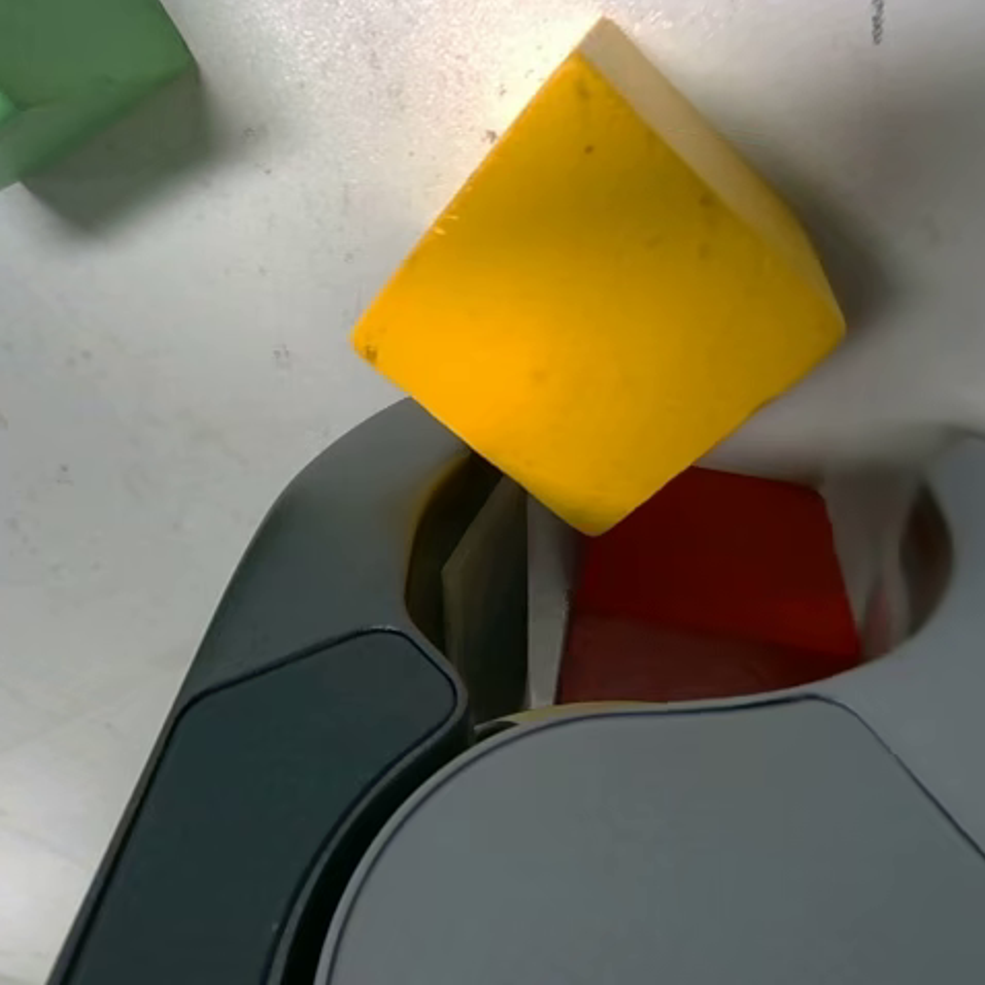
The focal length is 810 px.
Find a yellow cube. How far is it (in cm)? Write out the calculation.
Pixel: (615, 293)
Endpoints: (471, 176), (743, 420)
Span in the image = √((743 - 471)² + (420 - 176)²) = 365 px
Physical span ≈ 3.7 cm
Distance = focal length × physical span / span in the image = 810 × 3.7 / 365 = 8.2 cm
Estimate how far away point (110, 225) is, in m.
0.13
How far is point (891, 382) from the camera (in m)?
0.12
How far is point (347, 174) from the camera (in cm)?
11.9
